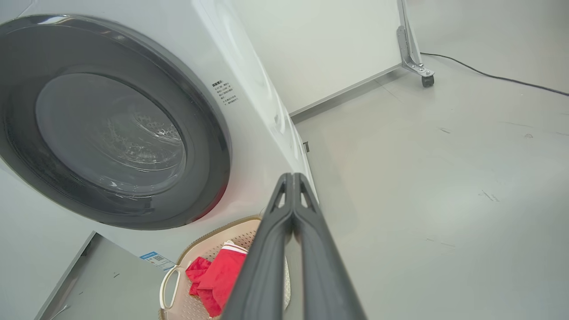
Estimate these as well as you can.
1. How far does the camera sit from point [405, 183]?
60.7 cm
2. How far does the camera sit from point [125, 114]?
44.0 cm
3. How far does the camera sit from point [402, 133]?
75.6 cm
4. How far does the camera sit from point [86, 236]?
112.2 cm
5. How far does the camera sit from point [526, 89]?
64.5 cm
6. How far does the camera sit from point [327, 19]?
82.6 cm
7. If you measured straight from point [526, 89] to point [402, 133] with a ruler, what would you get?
38.9 cm
